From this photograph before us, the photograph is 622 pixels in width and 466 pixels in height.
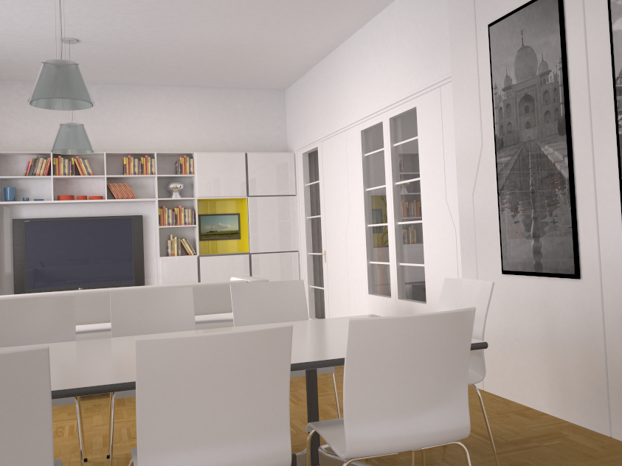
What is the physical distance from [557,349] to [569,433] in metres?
0.52

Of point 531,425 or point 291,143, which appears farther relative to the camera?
point 291,143

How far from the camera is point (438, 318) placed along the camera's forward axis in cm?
218

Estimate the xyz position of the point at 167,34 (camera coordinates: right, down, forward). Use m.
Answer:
(-1.58, -2.19, 7.17)

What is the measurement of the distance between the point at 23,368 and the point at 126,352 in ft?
3.77

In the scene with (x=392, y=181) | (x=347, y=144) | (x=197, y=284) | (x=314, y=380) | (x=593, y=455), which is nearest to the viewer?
(x=314, y=380)

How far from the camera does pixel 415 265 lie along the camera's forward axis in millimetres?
6292

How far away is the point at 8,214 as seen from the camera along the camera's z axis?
8819mm

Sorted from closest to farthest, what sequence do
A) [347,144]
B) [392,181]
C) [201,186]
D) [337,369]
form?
[337,369] < [392,181] < [347,144] < [201,186]

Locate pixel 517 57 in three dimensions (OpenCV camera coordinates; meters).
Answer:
(1.37, -1.17, 4.27)

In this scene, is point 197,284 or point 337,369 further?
point 337,369

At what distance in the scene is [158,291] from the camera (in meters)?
3.96

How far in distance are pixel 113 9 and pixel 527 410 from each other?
5.15m

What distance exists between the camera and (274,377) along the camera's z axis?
2.08 meters

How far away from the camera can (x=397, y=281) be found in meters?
6.60

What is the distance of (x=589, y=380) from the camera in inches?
150

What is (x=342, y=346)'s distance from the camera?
111 inches

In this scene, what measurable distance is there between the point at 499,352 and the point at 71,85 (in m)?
3.60

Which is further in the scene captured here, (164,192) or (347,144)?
(164,192)

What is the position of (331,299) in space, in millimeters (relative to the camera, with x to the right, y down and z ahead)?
(268, 859, 8475)

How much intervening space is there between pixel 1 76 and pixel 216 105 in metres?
2.89

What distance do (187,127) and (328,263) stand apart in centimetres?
304

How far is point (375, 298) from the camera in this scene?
23.4 ft
